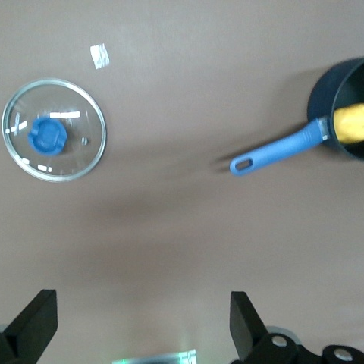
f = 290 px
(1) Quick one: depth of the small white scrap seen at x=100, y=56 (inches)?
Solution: 18.4
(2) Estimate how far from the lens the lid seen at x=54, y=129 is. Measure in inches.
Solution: 17.6
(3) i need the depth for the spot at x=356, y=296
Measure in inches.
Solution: 26.4
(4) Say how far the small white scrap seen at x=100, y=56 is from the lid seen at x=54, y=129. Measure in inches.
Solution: 5.5
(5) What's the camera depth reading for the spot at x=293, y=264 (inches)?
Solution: 24.6
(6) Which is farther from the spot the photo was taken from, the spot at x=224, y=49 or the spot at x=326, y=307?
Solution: spot at x=326, y=307
